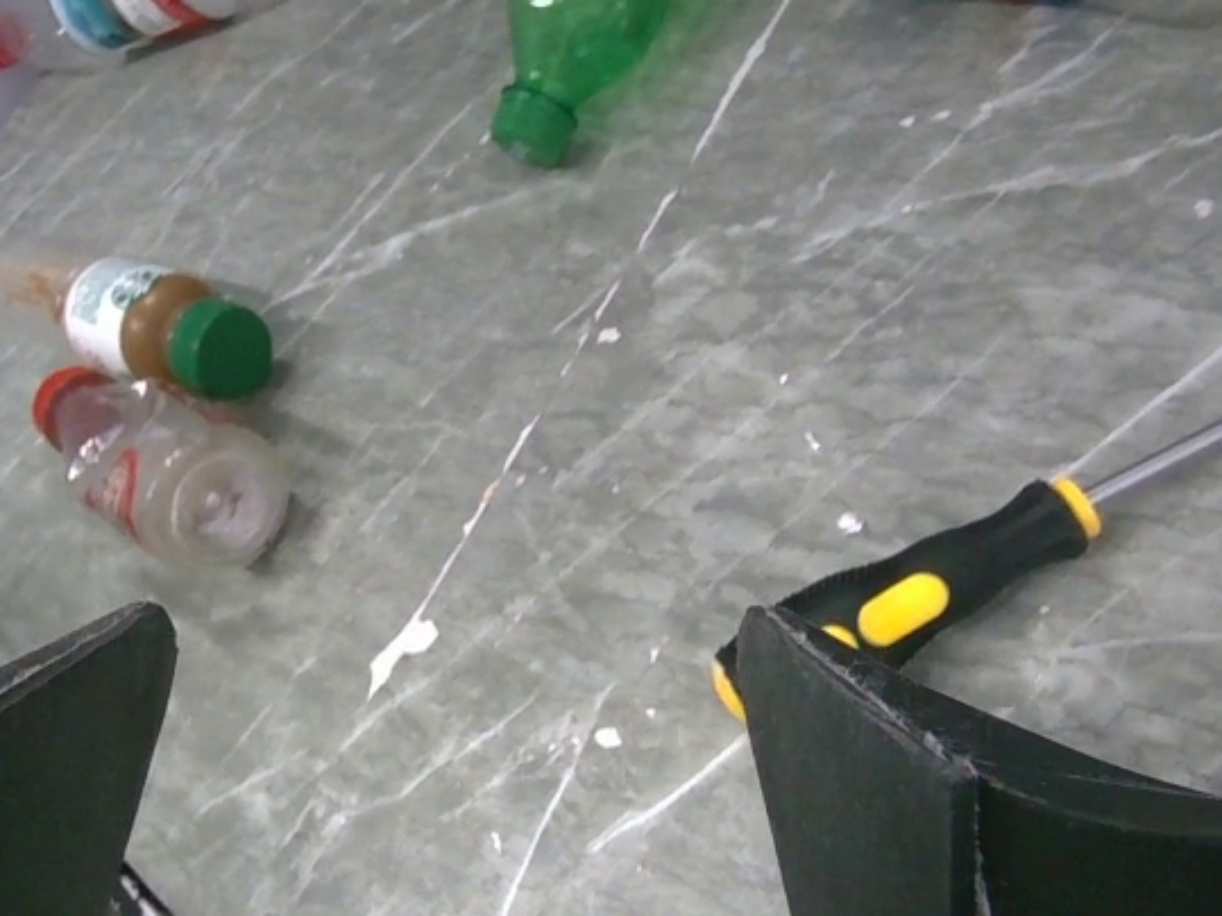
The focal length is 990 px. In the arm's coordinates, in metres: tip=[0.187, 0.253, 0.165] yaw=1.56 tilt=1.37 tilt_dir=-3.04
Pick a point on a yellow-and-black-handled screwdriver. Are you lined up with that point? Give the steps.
Yellow-and-black-handled screwdriver: pixel (887, 604)
Going straight down, the gripper lands at: (746, 797)
Offset right in the picture ≈ 0.049 m
Offset up in the picture ≈ 0.039 m
Picture right, in the arm's axes = (cos(yaw), sin(yaw)) = (cos(1.56), sin(1.56)) = (0.011, 1.000)
Picture up, in the arm's axes = (-sin(yaw), cos(yaw)) = (-1.000, 0.011)
Move = offset right × picture right + offset up × picture up = 0.049 × (0.011, 1.000) + 0.039 × (-1.000, 0.011) = (-0.038, 0.049) m
New position = tip + move = (0.187, 0.253) + (-0.038, 0.049) = (0.149, 0.302) m
Distance to move = √((-0.038)² + 0.049²) = 0.062 m
Lined up (within 0.02 m)? 0.062 ≥ 0.02, so no
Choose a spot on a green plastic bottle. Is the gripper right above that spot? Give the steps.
Green plastic bottle: pixel (558, 41)
Going straight down, the gripper lands at: (746, 797)
Offset right in the picture ≈ -0.028 m
Offset up in the picture ≈ 0.273 m
Picture right, in the arm's axes = (cos(yaw), sin(yaw)) = (cos(1.56), sin(1.56)) = (0.011, 1.000)
Picture up, in the arm's axes = (-sin(yaw), cos(yaw)) = (-1.000, 0.011)
Move = offset right × picture right + offset up × picture up = -0.028 × (0.011, 1.000) + 0.273 × (-1.000, 0.011) = (-0.273, -0.025) m
New position = tip + move = (0.187, 0.253) + (-0.273, -0.025) = (-0.086, 0.228) m
Distance to move = √((-0.273)² + (-0.025)²) = 0.274 m
Lined up (within 0.02 m)? 0.274 ≥ 0.02, so no
